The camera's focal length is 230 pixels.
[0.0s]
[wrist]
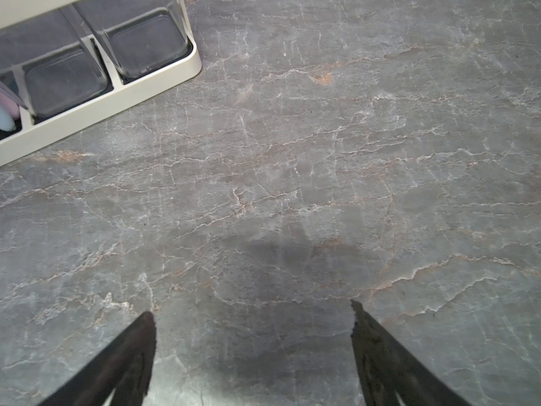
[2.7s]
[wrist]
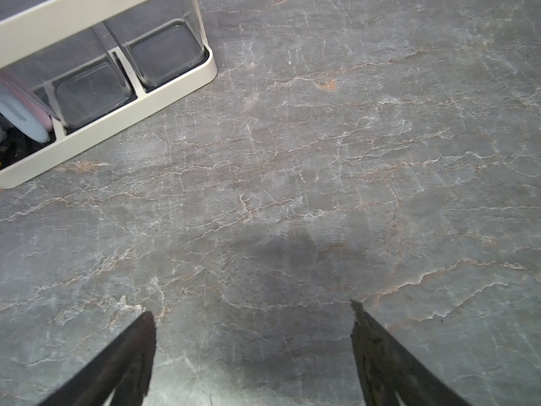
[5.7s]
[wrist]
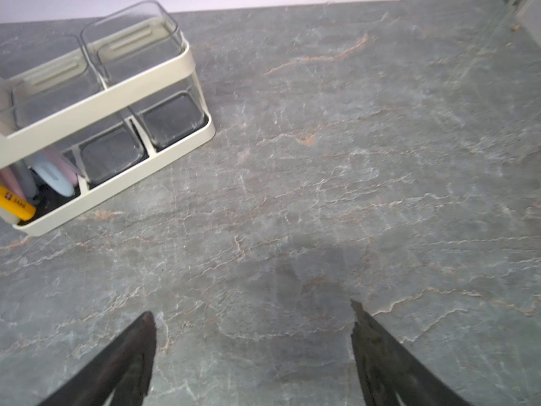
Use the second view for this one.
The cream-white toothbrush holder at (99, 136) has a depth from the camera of 200 millimeters.
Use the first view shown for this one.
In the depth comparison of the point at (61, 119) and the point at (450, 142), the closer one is the point at (61, 119).
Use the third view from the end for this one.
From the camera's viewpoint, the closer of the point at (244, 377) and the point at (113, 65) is the point at (244, 377).
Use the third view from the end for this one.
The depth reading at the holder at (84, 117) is 184 millimeters.
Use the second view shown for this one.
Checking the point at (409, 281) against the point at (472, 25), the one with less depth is the point at (409, 281).
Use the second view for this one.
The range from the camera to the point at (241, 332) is 155 millimeters.
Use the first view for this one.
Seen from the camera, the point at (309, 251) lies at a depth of 169 millimeters.
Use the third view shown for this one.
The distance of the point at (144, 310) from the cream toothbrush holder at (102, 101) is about 169 millimeters.
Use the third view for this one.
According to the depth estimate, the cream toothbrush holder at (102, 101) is 175 millimeters from the camera.
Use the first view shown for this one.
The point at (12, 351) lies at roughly 136 millimeters from the camera.
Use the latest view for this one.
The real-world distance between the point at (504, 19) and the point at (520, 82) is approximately 142 millimeters.
